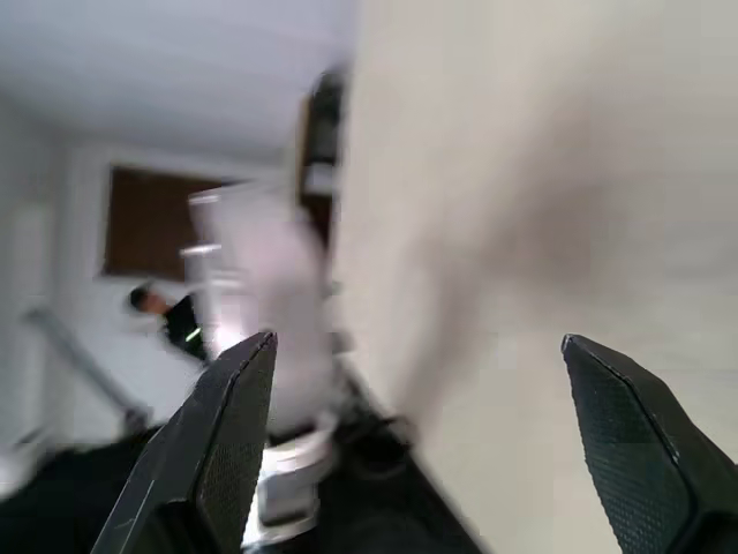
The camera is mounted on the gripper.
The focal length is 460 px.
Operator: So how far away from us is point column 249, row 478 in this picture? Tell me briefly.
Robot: Approximately 8.1 centimetres.
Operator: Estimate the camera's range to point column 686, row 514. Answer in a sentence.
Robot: Its depth is about 6.2 centimetres.
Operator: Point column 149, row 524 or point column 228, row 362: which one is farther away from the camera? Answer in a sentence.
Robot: Point column 228, row 362 is more distant.
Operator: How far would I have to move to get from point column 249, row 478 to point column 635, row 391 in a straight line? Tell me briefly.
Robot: Straight line: 6.9 centimetres.
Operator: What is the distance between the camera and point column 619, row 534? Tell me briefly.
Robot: Approximately 7.7 centimetres.
